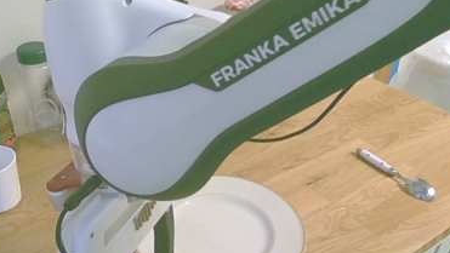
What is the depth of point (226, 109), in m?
0.262
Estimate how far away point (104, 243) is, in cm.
42.8
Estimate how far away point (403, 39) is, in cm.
22.5
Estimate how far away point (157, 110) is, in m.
0.269
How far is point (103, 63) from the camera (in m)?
0.367
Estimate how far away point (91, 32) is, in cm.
35.5
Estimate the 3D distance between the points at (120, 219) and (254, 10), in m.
0.261
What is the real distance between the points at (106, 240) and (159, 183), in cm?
16.0
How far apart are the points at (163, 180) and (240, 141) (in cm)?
5.4
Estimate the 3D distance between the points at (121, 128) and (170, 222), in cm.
29.4
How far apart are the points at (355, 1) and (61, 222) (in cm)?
27.5
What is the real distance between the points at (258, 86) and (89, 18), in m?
0.162
